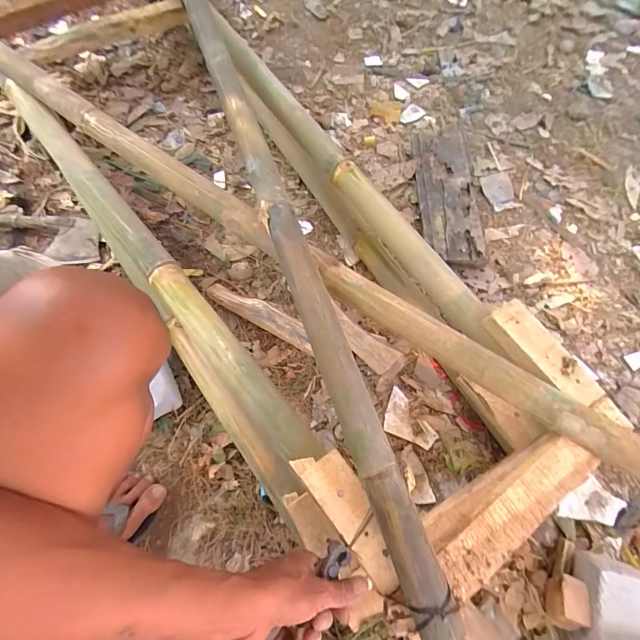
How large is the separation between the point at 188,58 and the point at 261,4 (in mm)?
366

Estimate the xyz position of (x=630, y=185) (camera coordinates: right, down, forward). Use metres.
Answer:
(0.746, -0.322, 0.860)

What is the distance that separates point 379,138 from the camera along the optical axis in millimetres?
934

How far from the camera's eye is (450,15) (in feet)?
3.634

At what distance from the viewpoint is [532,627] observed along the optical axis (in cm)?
52.0

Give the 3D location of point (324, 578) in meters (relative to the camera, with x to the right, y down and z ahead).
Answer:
(0.004, 0.282, 0.387)

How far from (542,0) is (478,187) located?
0.712m

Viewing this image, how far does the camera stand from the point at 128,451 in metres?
0.292

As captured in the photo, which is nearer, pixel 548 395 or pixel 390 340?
pixel 548 395

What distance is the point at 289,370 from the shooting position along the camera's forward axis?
671 mm

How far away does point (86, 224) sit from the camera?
2.573 ft

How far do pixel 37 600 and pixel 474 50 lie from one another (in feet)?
4.677

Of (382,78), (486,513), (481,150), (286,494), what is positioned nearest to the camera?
(486,513)

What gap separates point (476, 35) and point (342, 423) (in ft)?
4.135

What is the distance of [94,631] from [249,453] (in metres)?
0.320

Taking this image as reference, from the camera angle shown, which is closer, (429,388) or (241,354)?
(241,354)

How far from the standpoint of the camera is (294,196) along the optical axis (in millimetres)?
864

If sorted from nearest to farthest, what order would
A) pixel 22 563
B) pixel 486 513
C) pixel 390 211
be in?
pixel 22 563 < pixel 486 513 < pixel 390 211

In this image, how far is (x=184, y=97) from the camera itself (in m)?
0.970

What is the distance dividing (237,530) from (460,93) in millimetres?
1167

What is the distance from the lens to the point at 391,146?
0.914 metres

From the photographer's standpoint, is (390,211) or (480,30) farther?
(480,30)

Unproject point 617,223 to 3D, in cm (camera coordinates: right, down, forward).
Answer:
(68.8, -22.3, 82.8)
